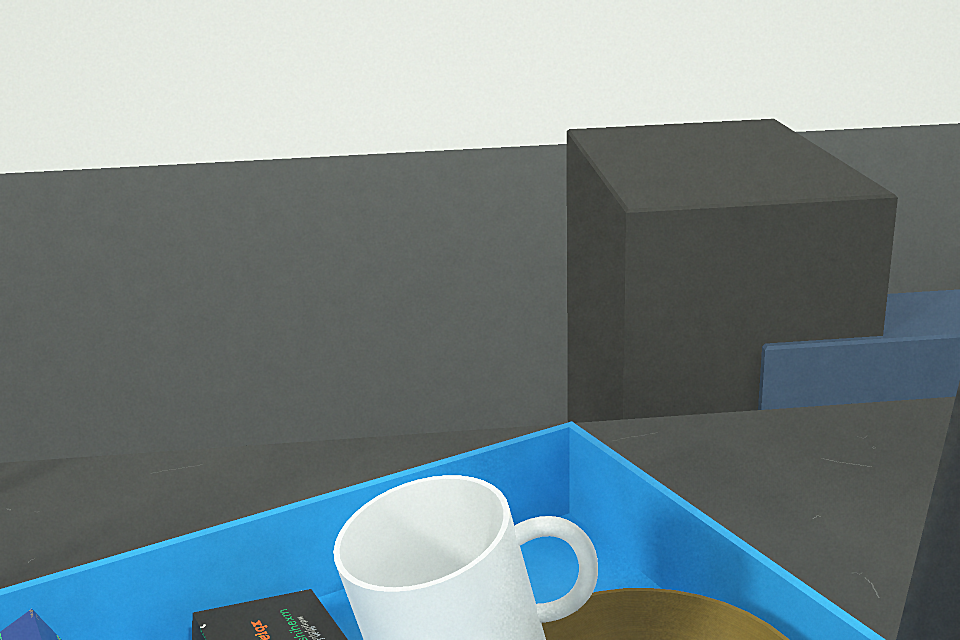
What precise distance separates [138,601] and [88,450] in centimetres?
184.0

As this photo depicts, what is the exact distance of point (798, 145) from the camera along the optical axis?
1.721 meters

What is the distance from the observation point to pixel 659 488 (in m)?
0.741

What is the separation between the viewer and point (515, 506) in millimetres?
824

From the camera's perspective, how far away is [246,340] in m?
2.966

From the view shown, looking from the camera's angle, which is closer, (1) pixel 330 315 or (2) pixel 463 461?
(2) pixel 463 461

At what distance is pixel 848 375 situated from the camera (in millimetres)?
1536

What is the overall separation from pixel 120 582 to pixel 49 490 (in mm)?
261

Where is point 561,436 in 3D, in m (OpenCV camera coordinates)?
(0.059, 0.084, 0.825)

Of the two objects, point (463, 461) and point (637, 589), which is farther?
point (463, 461)

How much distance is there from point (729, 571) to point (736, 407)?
888 mm

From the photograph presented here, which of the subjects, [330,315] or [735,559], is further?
[330,315]

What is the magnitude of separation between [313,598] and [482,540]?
15.7 centimetres

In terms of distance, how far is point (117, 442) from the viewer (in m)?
2.457

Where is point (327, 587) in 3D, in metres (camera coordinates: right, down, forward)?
(-0.102, 0.179, 0.765)

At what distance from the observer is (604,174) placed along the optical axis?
1.601 meters

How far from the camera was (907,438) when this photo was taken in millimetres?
949
